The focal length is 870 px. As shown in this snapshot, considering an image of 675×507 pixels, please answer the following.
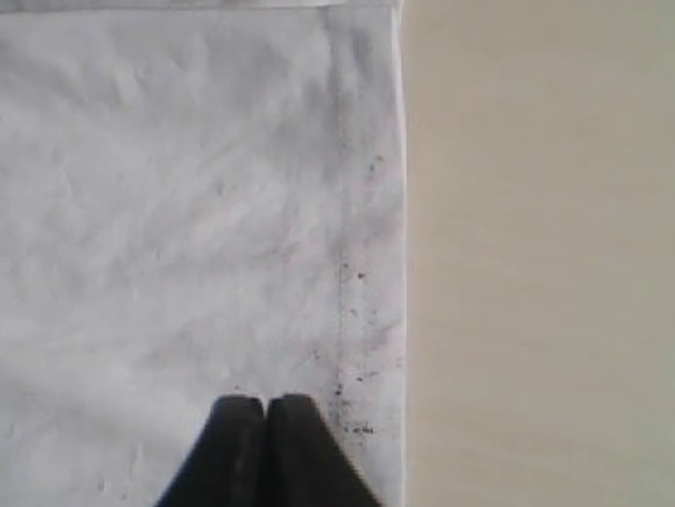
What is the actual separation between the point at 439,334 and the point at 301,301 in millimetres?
43

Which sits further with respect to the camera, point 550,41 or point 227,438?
point 550,41

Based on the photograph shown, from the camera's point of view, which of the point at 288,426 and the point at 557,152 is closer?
the point at 288,426

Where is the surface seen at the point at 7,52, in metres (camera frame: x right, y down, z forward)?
(-0.117, -0.072, 0.301)

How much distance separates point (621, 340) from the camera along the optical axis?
268mm

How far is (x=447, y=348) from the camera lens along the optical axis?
267 mm

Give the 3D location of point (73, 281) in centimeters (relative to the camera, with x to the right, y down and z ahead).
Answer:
(-8.4, 0.9, 27.2)

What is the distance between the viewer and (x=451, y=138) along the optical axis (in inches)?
11.41

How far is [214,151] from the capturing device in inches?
11.31

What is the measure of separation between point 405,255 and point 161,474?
9.9 cm

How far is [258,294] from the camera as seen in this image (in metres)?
0.27

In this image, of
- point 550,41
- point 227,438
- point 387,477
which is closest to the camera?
point 227,438

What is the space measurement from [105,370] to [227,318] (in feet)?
0.13

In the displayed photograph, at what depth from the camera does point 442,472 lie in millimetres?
255

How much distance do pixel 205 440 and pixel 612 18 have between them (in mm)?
253

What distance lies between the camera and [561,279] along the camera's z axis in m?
0.27

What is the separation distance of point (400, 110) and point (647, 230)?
0.09m

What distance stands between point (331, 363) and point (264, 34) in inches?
4.68

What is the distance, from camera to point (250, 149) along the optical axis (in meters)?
0.29

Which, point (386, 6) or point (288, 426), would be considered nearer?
point (288, 426)

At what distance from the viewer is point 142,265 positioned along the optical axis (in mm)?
274

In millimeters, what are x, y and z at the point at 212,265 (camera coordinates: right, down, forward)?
(-39, 4, 274)

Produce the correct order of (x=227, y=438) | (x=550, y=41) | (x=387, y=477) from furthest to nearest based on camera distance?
(x=550, y=41), (x=387, y=477), (x=227, y=438)
